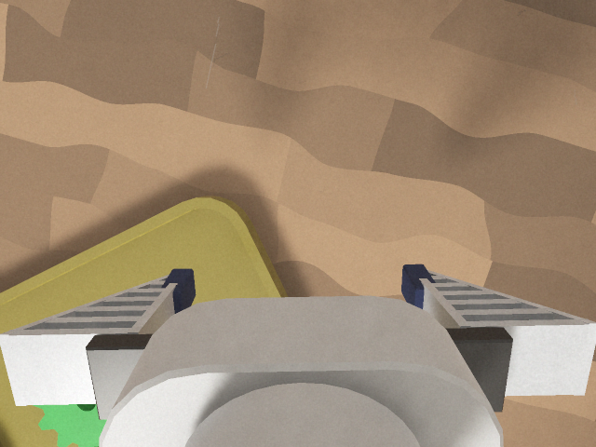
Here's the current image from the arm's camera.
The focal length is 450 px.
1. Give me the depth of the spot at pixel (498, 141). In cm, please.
roughly 18.5 cm
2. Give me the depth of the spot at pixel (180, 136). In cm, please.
roughly 20.1 cm
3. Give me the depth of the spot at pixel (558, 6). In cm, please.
roughly 17.7 cm
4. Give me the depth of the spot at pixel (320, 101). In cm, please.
roughly 19.2 cm
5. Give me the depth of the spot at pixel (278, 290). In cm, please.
roughly 19.4 cm
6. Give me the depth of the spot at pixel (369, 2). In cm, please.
roughly 18.5 cm
